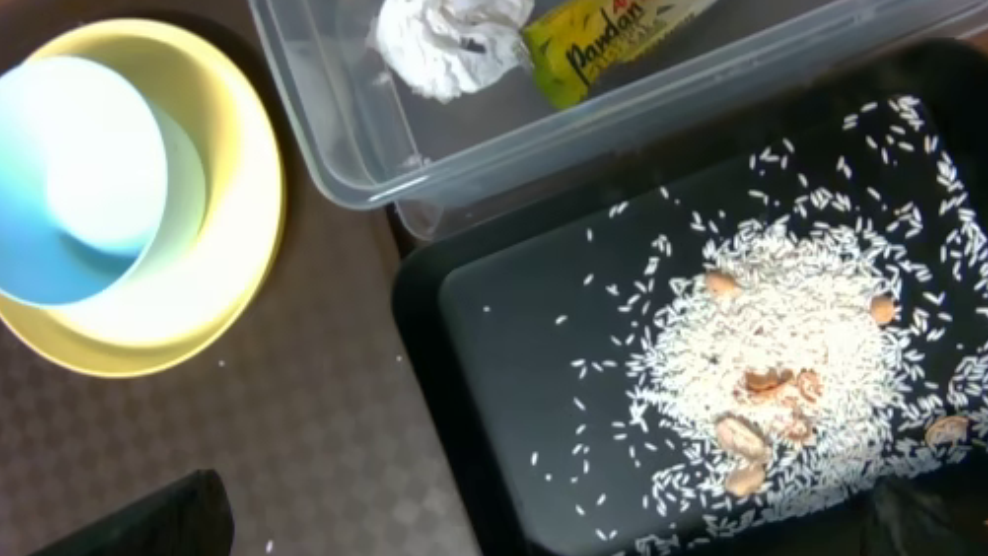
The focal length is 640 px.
### Which way must the camera pan, right or left, for the wrapper near column 653, row 14 to leave the frame without ever passing the middle?
left

### From the wrist camera's view, which side of the wrapper near column 653, row 14 faces away from the gripper: right or left?
right

